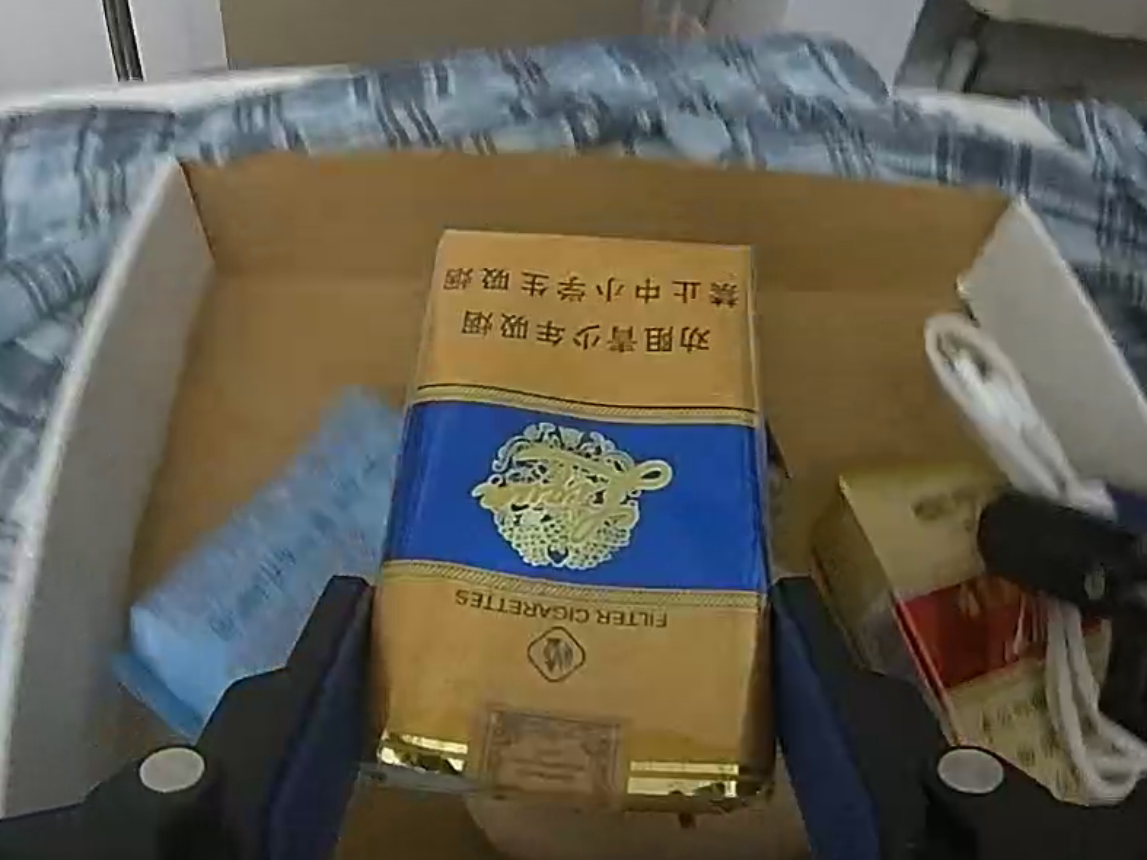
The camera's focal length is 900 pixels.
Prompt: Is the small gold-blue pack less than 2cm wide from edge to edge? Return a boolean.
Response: False

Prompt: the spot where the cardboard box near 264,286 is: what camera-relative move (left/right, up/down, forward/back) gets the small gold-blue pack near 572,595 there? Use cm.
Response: 8.4cm left, 5.0cm up, 12.4cm forward.

